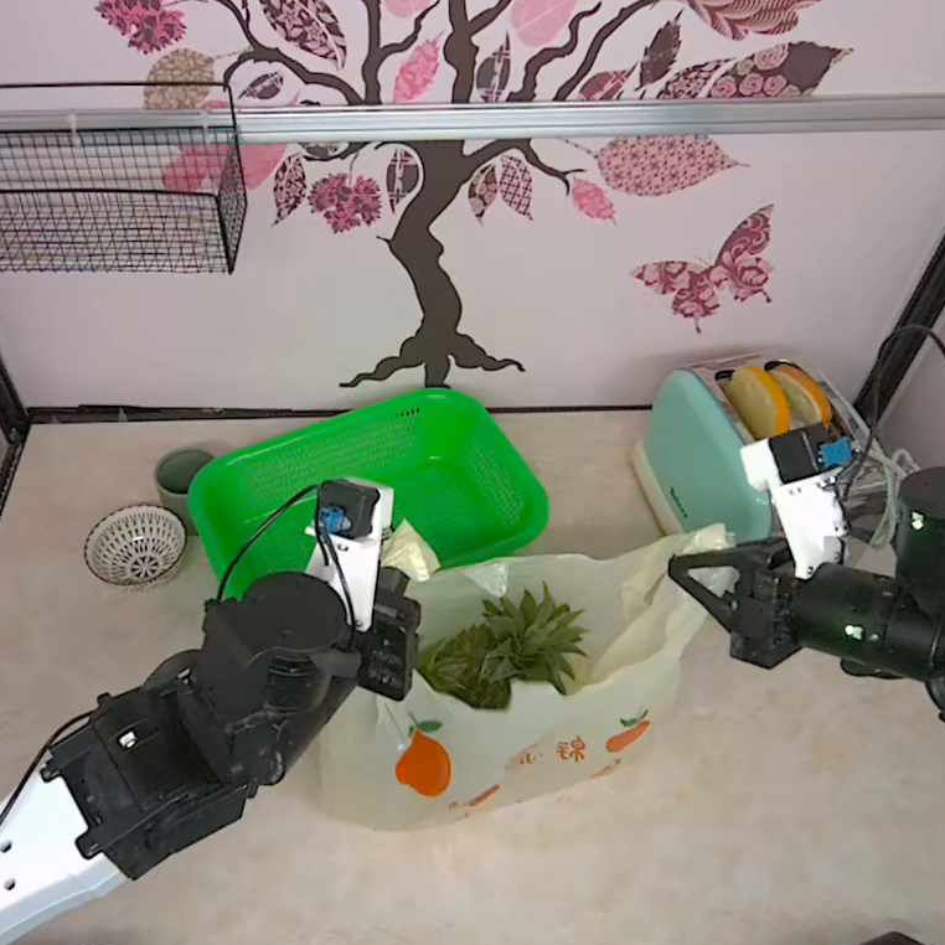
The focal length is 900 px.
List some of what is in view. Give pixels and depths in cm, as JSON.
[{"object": "small green bowl", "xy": [176, 473], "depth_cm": 108.0}, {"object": "white sink strainer", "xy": [130, 543], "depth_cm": 106.8}]
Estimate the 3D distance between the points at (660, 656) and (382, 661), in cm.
22.6
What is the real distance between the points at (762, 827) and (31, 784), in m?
0.705
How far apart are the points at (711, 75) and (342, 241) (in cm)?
43.7
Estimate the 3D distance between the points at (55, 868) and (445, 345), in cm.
89.0
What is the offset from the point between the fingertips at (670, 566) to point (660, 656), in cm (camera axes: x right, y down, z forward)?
-0.1, 6.9, 2.1
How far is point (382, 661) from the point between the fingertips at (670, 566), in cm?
22.6
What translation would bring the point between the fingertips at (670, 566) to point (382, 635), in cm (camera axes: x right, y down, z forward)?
-20.7, 3.7, -8.4
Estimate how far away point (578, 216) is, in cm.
106.3
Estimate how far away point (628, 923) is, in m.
0.824
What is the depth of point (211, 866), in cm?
85.8
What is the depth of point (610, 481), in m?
1.173
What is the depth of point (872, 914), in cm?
83.0
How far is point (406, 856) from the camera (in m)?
0.861
